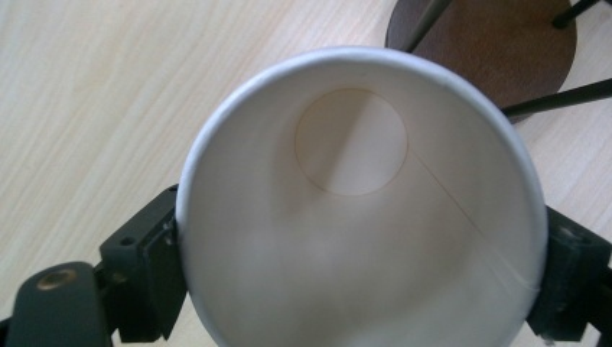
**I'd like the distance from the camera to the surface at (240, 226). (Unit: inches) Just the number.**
3.8

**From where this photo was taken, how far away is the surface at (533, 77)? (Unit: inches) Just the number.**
7.1

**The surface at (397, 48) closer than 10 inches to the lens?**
yes

